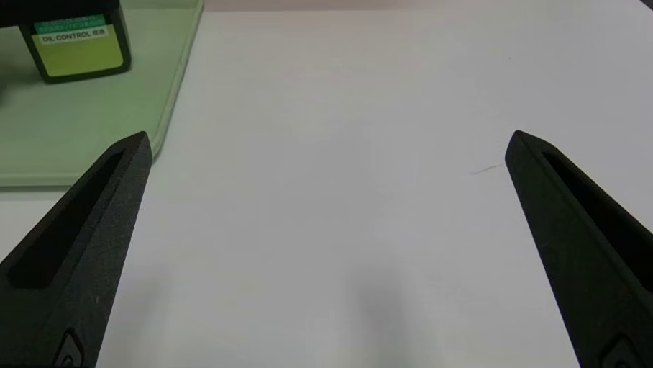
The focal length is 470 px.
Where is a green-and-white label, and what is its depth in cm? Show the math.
Pixel: (77, 29)
Edge pixels: (37, 34), (106, 25)
Size in pixels = √((106 − 37)² + (34 − 25)²) = 70 px
True size ≈ 4.5 cm
Distance = focal length × true size ÷ size in pixels = 470 × 4.5 ÷ 70 = 30.2 cm
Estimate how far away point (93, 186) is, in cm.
9.5
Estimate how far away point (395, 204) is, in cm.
24.8
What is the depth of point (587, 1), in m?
0.427
